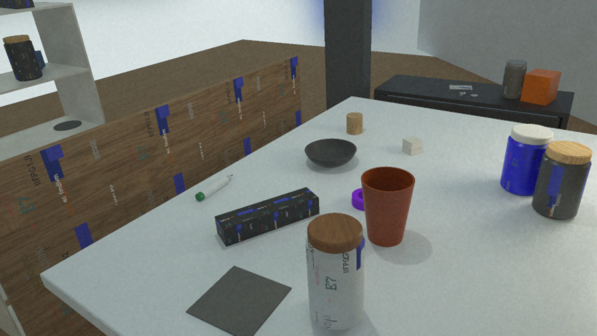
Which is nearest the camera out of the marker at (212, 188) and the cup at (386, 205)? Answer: the cup
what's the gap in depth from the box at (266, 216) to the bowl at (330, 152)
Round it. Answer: 27cm
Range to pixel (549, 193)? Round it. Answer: 72cm
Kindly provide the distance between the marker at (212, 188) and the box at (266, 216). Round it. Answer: 19cm
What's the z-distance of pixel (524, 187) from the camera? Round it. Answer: 79cm
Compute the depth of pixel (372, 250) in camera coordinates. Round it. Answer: 69cm
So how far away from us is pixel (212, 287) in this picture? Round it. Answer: 63cm
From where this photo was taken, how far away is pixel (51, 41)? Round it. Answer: 161cm
